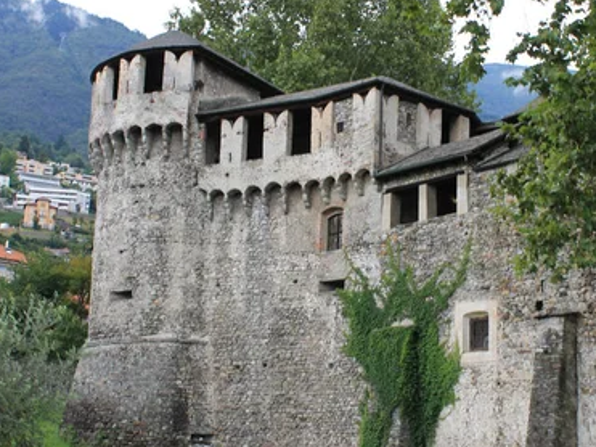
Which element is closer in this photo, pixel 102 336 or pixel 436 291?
pixel 436 291

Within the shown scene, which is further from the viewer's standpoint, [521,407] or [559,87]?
[521,407]

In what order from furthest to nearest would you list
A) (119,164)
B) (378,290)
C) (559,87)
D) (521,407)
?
(119,164) > (378,290) > (521,407) > (559,87)

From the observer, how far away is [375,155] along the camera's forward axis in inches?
1146

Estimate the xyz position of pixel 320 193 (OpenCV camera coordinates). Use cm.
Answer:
(66, -87, 3065)

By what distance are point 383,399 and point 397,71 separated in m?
18.2

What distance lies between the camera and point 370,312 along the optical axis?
92.3 feet

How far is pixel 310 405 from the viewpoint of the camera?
95.0 feet

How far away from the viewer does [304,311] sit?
1180 inches

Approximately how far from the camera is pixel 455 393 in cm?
2556

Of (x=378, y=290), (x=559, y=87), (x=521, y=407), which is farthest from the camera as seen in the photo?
(x=378, y=290)

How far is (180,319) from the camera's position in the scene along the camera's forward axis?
31739mm

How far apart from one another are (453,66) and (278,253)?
1613cm

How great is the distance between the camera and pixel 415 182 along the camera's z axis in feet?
92.1

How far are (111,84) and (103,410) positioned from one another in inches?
415

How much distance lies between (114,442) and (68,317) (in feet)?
53.8

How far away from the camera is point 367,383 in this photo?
2755cm

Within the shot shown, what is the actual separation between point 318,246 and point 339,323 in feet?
8.80

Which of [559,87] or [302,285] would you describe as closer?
[559,87]

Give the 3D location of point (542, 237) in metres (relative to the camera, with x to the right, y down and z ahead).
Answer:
(4.21, 0.24, 17.79)

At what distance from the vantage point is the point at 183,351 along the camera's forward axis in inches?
1240

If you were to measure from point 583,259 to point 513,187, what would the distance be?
5.64ft

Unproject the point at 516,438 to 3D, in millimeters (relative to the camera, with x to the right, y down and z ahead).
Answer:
(4969, 4883, 23541)
